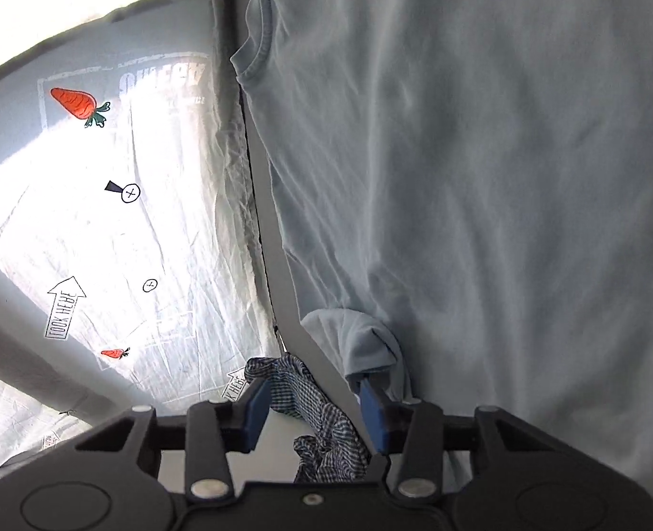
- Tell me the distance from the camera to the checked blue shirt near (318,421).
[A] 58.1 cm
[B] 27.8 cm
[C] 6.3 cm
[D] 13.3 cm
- A
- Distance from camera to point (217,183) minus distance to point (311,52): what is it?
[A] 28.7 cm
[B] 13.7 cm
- A
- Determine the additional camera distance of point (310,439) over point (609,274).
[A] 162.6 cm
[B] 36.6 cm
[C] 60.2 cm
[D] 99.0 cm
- C
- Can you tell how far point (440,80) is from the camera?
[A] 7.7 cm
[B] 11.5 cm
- B
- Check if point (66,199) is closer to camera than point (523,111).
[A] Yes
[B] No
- B
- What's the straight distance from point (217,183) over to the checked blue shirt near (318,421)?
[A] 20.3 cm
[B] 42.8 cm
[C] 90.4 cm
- B
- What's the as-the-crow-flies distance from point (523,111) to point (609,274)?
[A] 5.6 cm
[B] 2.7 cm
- A
